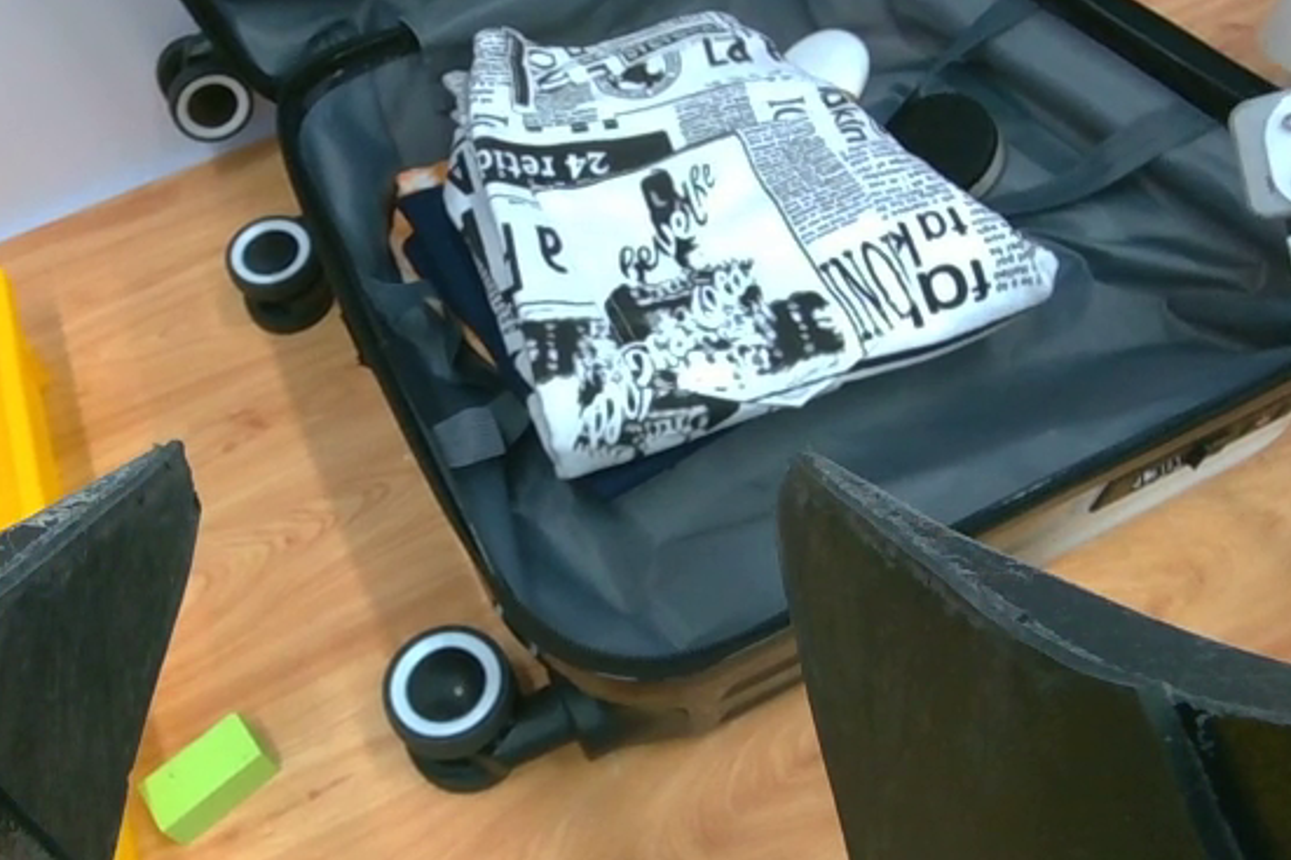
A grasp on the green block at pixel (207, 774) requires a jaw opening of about 0.032 m.
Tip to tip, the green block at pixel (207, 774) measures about 0.055 m.
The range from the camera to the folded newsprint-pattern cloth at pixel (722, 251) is 0.465 m.
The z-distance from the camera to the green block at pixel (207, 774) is 0.427 m.
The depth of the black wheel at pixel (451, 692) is 0.410 m.
